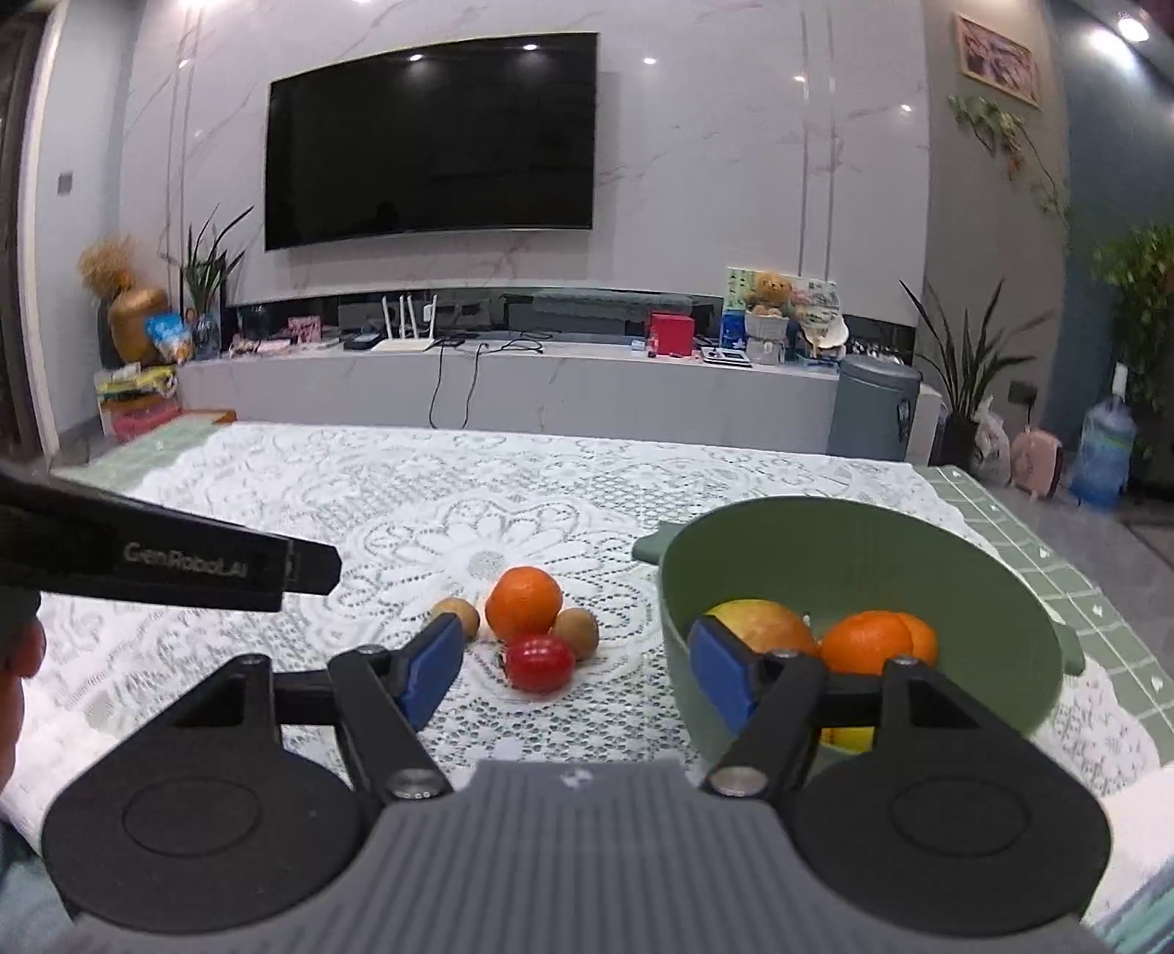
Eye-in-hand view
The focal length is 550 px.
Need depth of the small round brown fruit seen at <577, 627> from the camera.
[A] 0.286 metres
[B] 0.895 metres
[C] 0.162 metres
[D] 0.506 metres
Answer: A
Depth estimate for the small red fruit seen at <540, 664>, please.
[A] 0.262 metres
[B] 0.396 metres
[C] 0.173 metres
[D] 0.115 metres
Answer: A
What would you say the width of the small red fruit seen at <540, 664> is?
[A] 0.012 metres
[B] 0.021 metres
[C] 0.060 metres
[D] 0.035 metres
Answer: D
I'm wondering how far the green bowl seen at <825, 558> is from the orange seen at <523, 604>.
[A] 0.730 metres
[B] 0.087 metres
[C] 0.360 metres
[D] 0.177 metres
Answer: D
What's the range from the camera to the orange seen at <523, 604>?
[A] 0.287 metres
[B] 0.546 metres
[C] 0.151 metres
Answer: A
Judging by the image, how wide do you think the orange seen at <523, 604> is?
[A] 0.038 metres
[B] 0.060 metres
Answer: A
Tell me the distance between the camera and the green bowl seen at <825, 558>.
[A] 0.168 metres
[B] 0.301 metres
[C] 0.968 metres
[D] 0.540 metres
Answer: B
